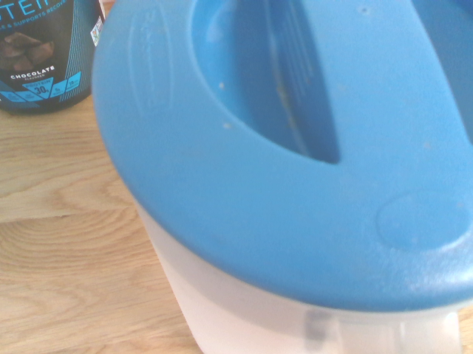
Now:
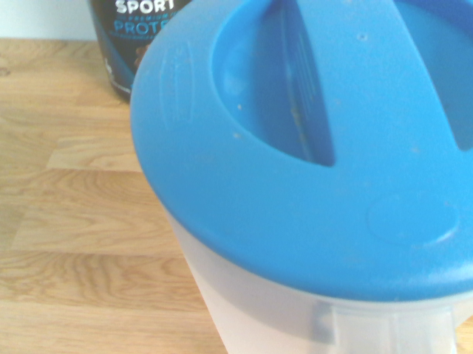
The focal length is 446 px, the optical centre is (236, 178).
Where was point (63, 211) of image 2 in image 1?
out of view
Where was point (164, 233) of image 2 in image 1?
[88, 308]
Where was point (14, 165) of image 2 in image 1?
out of view
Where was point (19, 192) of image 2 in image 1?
out of view
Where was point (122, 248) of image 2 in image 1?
[32, 344]
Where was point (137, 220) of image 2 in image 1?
[47, 294]
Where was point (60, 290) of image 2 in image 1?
out of view
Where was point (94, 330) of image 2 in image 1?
out of view
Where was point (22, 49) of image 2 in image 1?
out of view
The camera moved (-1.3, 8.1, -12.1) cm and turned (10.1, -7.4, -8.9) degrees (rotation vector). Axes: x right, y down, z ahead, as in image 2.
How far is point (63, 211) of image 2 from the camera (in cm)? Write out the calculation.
Same point in image 1: out of view, so can't triangulate
Estimated depth ≈ 45.0 cm
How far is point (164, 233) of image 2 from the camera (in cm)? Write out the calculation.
Same point in image 1: (88, 308)
Lens distortion: small
Corrected for the turn = (88, 308) rotated by (-10.1, 7.4, 8.9) degrees = (117, 370)
Parallax in y = 370 - 233 = 137 px
Pixels from centre = 370 - 178 = 192 px
Depth = (focal length * move down - pixels from centre * move ahead) / parallax = (446 * 8.1 - 192 * (-12.1)) / 137 = (3612.6 - (-2323.2)) / 137 = 5935.8 / 137 = 43.3 cm
